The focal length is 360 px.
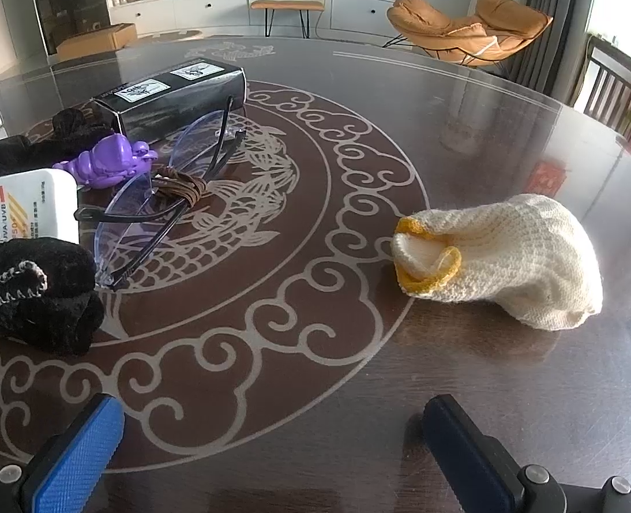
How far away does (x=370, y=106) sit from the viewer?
30.0cm

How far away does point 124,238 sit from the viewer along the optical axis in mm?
168

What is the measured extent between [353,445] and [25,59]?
4352 mm

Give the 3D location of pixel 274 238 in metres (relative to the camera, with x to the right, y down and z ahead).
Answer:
(-0.020, -0.009, 0.175)

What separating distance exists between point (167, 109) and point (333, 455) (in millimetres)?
243

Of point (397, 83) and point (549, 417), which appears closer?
point (549, 417)

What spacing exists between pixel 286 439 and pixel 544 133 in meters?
0.425

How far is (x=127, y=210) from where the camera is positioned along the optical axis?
0.165 m

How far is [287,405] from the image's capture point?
0.120m

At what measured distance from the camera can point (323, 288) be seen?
0.157m

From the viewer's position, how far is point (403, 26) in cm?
162.7

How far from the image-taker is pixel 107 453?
0.279ft

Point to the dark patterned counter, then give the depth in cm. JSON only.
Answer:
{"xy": [467, 141], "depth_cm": 27.8}

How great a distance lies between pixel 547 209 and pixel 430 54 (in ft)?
6.372

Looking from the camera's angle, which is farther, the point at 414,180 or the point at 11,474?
the point at 414,180

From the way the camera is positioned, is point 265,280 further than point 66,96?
No

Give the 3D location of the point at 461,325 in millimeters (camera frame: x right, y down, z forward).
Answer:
(67, 30, 151)

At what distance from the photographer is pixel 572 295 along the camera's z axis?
126mm
